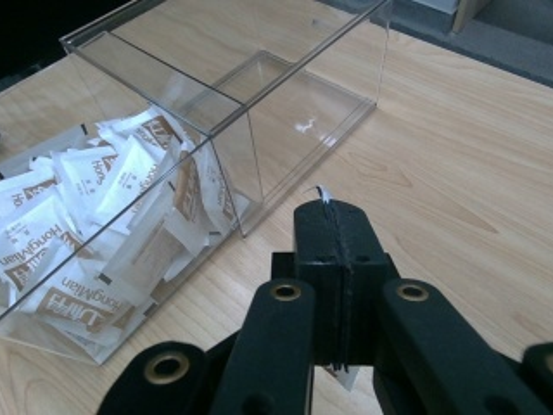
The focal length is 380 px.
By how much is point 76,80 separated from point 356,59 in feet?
1.03

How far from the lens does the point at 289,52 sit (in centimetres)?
39.8

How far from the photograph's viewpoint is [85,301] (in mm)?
215

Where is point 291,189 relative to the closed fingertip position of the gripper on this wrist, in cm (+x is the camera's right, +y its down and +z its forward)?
(-0.1, -2.1, 20.1)

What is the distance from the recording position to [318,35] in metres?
0.35

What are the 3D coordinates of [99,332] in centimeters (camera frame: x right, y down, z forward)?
(-10.6, 7.6, 23.0)

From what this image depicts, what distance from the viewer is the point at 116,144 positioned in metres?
0.28

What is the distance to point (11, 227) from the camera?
8.80 inches

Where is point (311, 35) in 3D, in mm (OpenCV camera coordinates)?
(34, -165, 358)

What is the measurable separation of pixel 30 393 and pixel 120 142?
0.17 meters

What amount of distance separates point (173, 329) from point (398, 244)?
0.17 m

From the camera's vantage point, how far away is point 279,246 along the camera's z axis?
0.929 ft

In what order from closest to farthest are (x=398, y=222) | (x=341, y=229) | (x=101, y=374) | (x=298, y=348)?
(x=298, y=348) → (x=341, y=229) → (x=101, y=374) → (x=398, y=222)

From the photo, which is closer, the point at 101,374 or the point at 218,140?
the point at 218,140

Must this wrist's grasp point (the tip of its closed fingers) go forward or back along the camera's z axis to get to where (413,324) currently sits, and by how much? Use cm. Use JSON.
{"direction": "back", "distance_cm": 4.9}

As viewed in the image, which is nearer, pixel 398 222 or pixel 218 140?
pixel 218 140

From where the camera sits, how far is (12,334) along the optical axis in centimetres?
20.6

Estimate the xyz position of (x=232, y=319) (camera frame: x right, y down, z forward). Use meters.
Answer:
(-0.029, 0.075, 0.255)

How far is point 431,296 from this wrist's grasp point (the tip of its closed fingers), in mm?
45

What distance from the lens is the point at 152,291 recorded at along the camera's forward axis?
0.25 m

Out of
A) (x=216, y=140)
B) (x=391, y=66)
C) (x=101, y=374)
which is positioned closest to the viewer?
(x=216, y=140)

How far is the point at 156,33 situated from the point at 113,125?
9.1cm

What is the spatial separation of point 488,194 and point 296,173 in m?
0.15

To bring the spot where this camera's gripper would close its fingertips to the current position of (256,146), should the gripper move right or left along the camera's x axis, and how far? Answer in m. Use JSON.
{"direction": "left", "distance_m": 0.026}

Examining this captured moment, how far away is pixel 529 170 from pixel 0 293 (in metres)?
0.38

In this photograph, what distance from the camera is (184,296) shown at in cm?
26.8

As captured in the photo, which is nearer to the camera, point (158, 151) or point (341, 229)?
point (341, 229)
